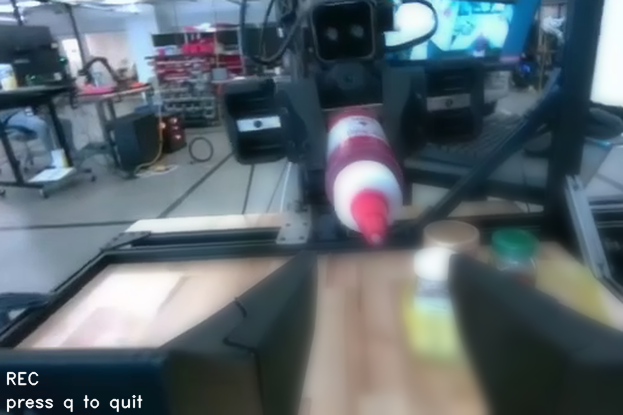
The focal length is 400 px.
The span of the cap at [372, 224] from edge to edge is 1.2 centimetres.
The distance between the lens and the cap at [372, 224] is 14.6 centimetres.
